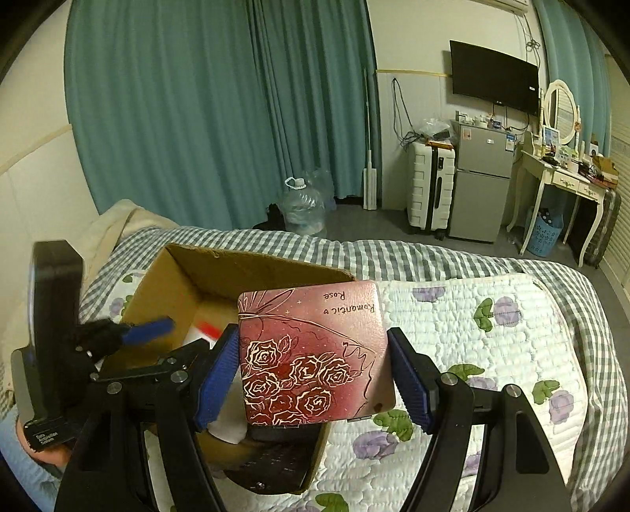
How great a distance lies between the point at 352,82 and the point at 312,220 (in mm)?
1112

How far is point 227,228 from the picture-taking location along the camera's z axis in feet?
4.904

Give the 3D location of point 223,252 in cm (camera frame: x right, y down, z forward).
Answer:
(-8.7, -1.1, 22.2)

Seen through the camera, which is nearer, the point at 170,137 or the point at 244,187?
the point at 170,137

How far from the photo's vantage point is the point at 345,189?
1950 mm

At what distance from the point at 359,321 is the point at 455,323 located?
0.208 meters

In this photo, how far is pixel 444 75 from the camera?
42.81 inches

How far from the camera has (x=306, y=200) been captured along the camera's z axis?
4.599ft

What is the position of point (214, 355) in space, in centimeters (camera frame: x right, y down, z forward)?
(-3.6, 3.3, 7.9)

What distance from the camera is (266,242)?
40.5 centimetres

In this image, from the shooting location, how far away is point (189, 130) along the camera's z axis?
40.64 inches

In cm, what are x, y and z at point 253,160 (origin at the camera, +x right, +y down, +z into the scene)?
(-44.4, -76.6, 163.1)

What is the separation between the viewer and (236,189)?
1514mm

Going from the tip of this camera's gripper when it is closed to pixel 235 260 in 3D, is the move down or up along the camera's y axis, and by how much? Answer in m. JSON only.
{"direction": "up", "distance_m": 0.041}

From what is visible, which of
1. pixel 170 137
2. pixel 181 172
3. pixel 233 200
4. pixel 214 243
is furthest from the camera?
pixel 233 200

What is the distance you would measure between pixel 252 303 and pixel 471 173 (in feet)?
4.991

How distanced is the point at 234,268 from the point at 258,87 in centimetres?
190.1

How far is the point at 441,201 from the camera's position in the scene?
51.73 inches

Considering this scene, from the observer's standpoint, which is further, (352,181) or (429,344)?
(352,181)

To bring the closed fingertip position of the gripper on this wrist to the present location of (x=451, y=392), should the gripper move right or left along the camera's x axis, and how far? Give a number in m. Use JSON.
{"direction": "right", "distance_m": 0.044}

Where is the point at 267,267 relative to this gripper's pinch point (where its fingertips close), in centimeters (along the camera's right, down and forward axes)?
(-4.4, -3.4, 9.3)

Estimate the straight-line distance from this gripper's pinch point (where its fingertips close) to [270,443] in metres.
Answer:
0.142

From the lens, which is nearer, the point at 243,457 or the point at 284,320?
the point at 284,320

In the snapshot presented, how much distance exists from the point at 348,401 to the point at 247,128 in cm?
180.6

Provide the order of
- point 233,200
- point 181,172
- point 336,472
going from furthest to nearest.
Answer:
1. point 233,200
2. point 181,172
3. point 336,472

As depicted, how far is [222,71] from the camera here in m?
1.098

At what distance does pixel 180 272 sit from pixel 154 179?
999 mm
